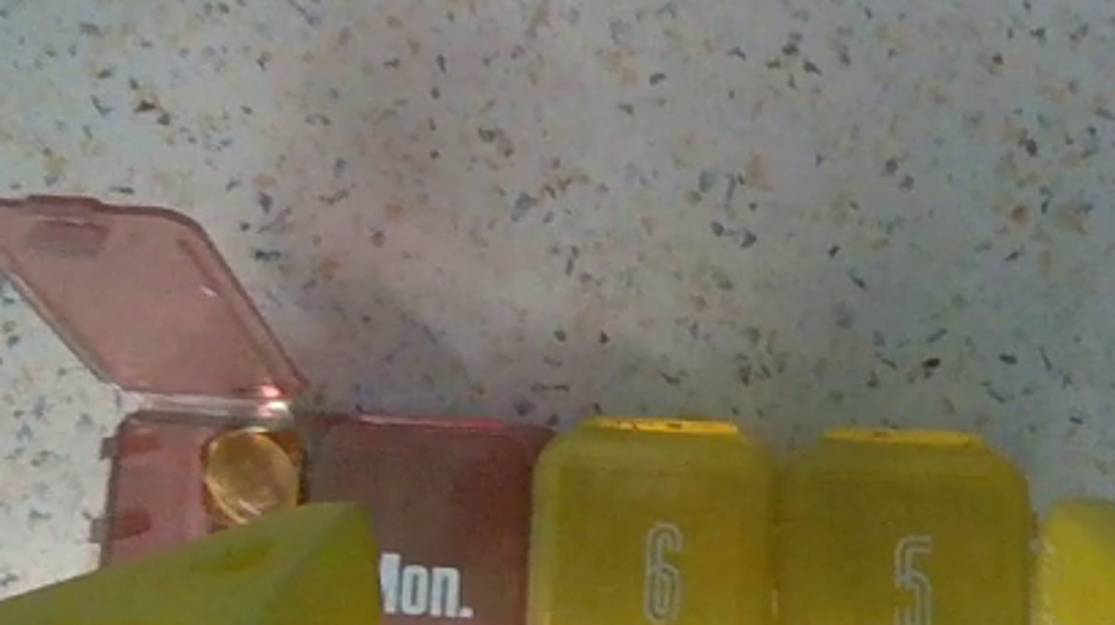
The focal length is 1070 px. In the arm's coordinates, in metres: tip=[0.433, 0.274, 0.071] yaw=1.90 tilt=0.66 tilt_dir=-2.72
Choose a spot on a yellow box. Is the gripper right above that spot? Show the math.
Yellow box: pixel (651, 585)
Spot straight below the gripper: (724, 510)
Gap right in the picture ~ -0.008 m
Gap up in the picture ~ -0.009 m
Picture right, in the arm's axes = (cos(yaw), sin(yaw)) = (cos(1.90), sin(1.90)) = (-0.323, 0.946)
Picture up, in the arm's axes = (-sin(yaw), cos(yaw)) = (-0.946, -0.323)
Move = gap right * picture right + gap up * picture up = -0.008 * (-0.323, 0.946) + (-0.009) * (-0.946, -0.323) = (0.011, -0.005) m
New position = tip + move = (0.433, 0.274) + (0.011, -0.005) = (0.444, 0.269) m
Distance to move = sqrt(0.011**2 + (-0.005)**2) = 0.012 m
Lined up (within 0.02 m)? 0.012 < 0.02, so yes
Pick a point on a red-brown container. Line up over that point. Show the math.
Red-brown container: pixel (137, 292)
Spot straight below the gripper: (724, 510)
Gap right in the picture ~ -0.063 m
Gap up in the picture ~ 0.025 m
Picture right, in the arm's axes = (cos(yaw), sin(yaw)) = (cos(1.90), sin(1.90)) = (-0.323, 0.946)
Picture up, in the arm's axes = (-sin(yaw), cos(yaw)) = (-0.946, -0.323)
Move = gap right * picture right + gap up * picture up = -0.063 * (-0.323, 0.946) + 0.025 * (-0.946, -0.323) = (-0.003, -0.068) m
New position = tip + move = (0.433, 0.274) + (-0.003, -0.068) = (0.430, 0.206) m
Distance to move = sqrt((-0.003)**2 + (-0.068)**2) = 0.068 m
Lined up before the move (within 0.02 m)? 0.068 >= 0.02, so no
